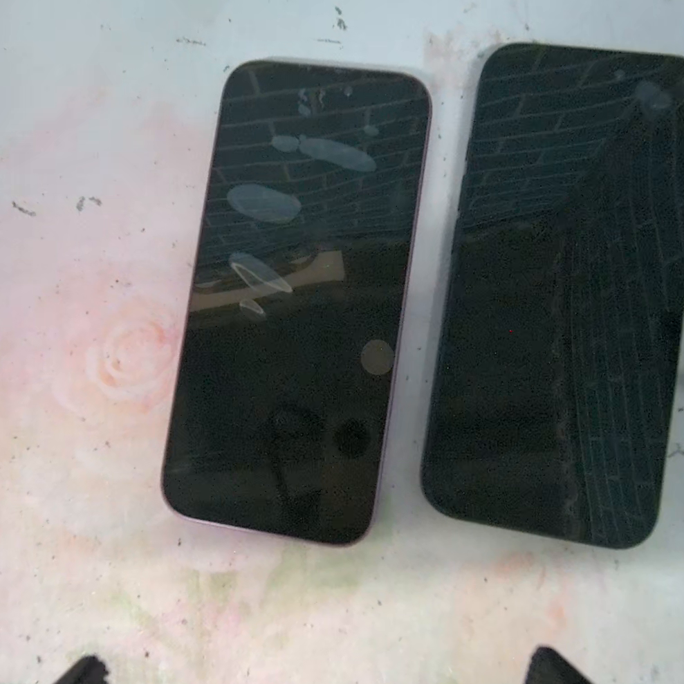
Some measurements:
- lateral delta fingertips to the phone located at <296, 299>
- 0.2 cm to the left
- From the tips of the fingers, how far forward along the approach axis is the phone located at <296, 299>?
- 9.0 cm
